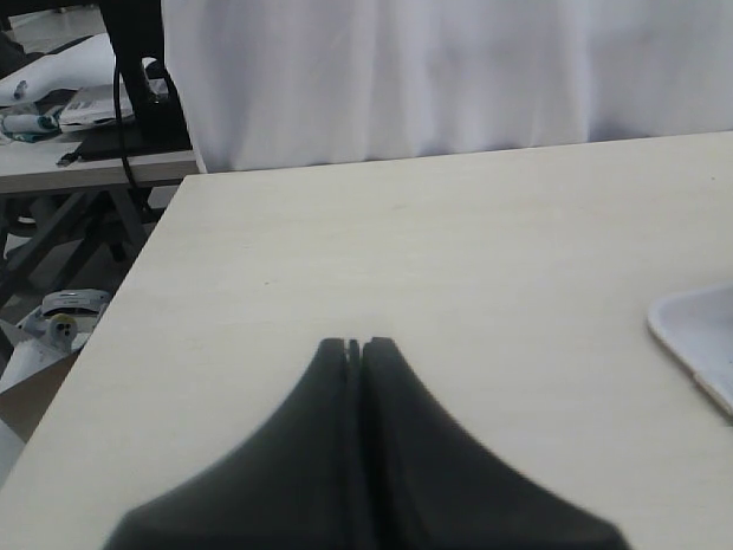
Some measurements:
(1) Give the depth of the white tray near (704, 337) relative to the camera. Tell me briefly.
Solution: Estimated at 384 mm.
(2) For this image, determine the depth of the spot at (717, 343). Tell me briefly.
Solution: About 379 mm from the camera.
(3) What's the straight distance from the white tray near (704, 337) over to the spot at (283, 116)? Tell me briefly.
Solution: About 457 mm, straight-line.
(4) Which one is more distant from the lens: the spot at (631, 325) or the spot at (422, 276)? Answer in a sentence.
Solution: The farther one is the spot at (422, 276).
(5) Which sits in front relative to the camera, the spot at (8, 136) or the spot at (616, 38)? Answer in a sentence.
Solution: That would be the spot at (616, 38).
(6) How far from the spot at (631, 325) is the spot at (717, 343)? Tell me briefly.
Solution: 50 mm or so.
